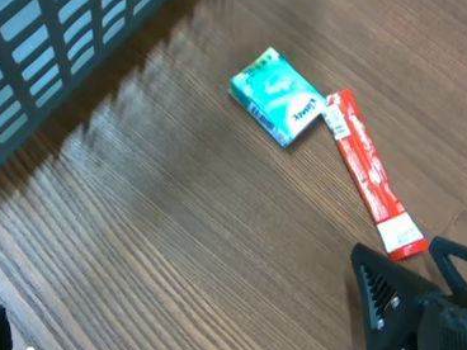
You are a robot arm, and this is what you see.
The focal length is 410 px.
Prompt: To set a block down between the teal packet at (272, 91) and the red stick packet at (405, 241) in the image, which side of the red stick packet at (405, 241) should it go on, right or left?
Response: Left.

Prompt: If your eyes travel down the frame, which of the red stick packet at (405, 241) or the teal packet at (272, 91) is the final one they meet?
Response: The red stick packet.

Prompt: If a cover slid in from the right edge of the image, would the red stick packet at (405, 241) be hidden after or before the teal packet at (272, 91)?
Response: Before.

